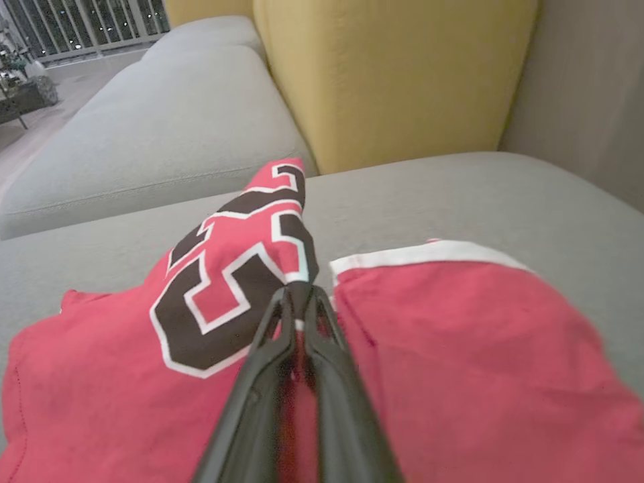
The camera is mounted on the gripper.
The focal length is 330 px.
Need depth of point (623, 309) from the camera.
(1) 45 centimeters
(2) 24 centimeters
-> 2
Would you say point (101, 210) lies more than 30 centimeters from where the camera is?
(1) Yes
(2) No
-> 1
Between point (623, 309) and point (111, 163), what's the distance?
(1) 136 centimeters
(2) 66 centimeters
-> 2
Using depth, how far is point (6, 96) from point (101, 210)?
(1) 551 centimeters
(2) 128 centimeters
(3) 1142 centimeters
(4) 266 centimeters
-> 4
